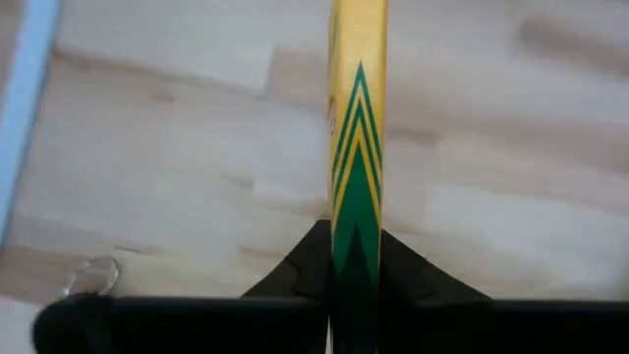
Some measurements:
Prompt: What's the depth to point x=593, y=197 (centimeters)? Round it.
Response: 16 cm.

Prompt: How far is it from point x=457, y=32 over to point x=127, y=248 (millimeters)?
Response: 205 mm.

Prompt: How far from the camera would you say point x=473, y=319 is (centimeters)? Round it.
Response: 4 cm.

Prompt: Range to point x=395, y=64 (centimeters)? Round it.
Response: 16 cm.

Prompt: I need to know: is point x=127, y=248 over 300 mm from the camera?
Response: No.

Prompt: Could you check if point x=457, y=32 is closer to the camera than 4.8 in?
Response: No.

